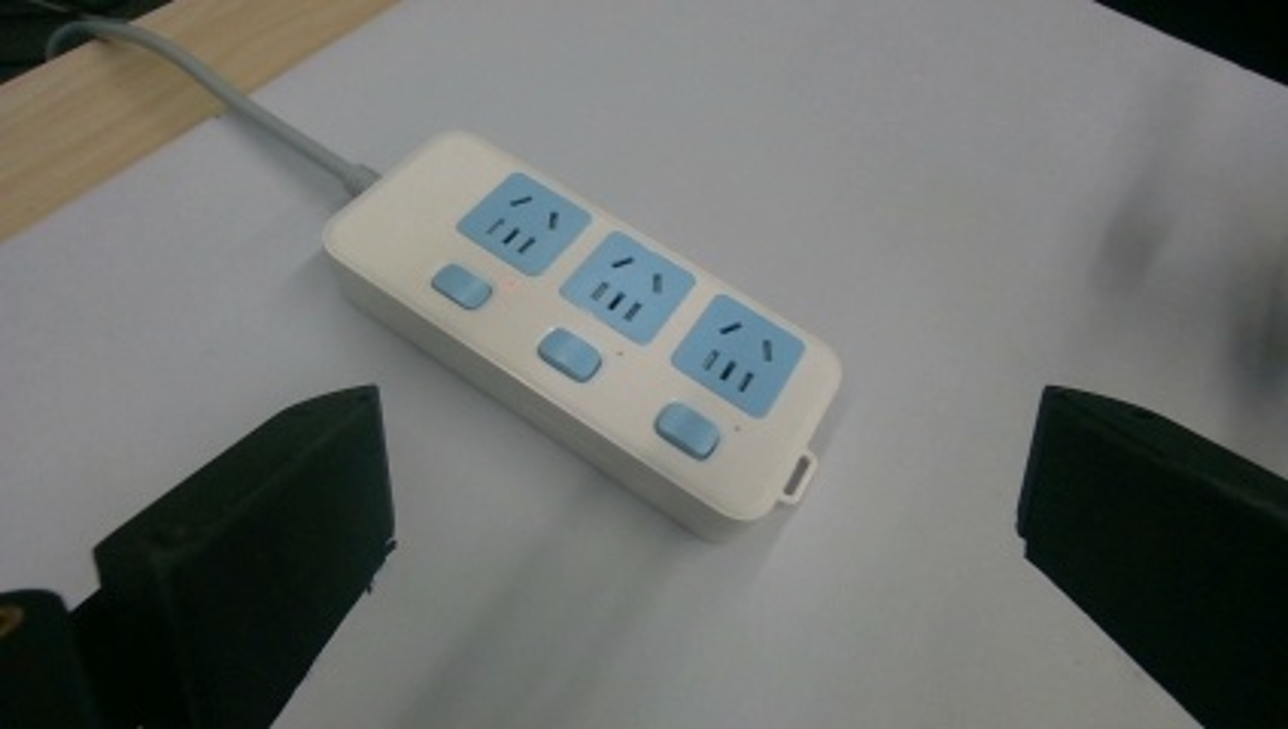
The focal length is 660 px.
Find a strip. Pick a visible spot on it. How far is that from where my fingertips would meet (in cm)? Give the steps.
Where the fingertips would meet: pixel (703, 402), depth ~ 11.2 cm
Strip: pixel (587, 326), depth ~ 20.5 cm
Ahead = object depth - fingertip depth = 20.5 - 11.2 = 9.3 cm
Right of the fingertips ~ -2.7 cm
Down from the fingertips ~ -1.8 cm
Straight-line distance = sqrt(ahead**2 + right**2 + down**2) = sqrt(9.3**2 + (-2.7)**2 + (-1.8)**2) = 9.8 cm
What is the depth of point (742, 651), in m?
0.194
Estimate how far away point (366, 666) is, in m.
0.178
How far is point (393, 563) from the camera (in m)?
0.191
